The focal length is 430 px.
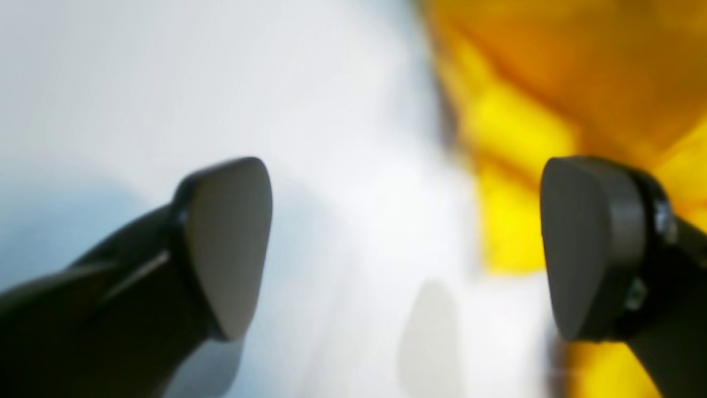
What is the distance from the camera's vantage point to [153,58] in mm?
181

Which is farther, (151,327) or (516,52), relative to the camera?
(516,52)

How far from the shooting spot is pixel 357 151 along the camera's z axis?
173mm

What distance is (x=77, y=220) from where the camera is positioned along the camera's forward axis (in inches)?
6.45

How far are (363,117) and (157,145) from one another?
7.7 centimetres

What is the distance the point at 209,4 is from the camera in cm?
18.7

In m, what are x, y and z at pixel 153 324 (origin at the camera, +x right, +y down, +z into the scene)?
(-0.032, 0.020, 0.074)

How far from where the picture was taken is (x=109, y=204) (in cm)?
16.6

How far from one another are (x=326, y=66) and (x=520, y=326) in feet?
0.426

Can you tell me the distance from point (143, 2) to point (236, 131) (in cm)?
6.7

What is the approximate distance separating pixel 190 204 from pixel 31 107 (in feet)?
0.450

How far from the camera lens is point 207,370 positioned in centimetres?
15.3

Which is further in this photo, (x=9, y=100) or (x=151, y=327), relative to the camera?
(x=9, y=100)

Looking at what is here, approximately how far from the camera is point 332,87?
0.179m

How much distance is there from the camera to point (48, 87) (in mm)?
177

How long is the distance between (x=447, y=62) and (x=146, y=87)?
0.120 metres

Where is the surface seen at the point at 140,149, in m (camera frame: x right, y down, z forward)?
(-0.077, -0.018, 0.171)

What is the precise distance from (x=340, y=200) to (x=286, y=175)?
0.88 inches

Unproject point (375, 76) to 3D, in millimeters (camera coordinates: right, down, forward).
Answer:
(10, -51, 182)

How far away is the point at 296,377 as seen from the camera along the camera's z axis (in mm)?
152

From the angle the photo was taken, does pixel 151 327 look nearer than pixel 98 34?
Yes
